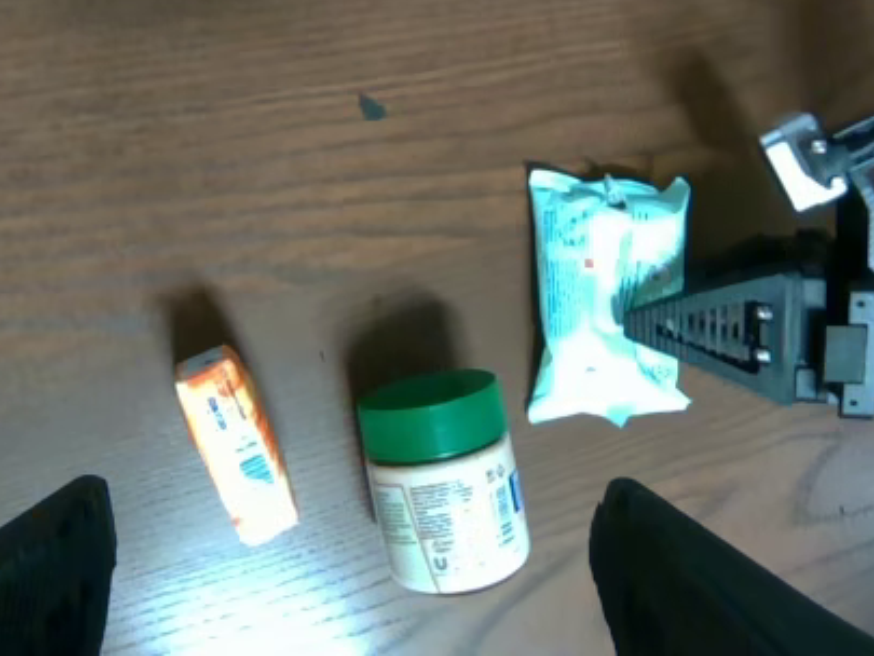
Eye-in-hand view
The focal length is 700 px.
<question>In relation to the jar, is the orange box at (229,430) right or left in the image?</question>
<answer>left</answer>
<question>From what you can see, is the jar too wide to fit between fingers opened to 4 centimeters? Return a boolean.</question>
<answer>true</answer>
